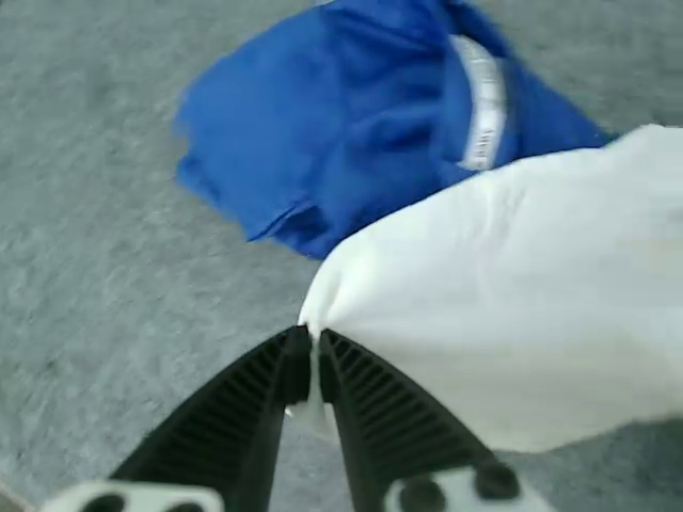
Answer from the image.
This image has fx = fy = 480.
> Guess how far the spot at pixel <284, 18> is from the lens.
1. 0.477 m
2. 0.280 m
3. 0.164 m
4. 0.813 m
2.
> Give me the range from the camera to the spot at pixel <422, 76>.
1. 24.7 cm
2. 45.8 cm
1.
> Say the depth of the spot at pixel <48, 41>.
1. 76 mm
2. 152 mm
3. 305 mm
3.
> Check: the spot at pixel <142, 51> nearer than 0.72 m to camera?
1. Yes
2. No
1.
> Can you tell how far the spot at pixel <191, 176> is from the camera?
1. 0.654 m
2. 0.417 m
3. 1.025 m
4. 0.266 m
4.
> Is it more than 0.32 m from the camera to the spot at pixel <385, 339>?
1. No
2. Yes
1.
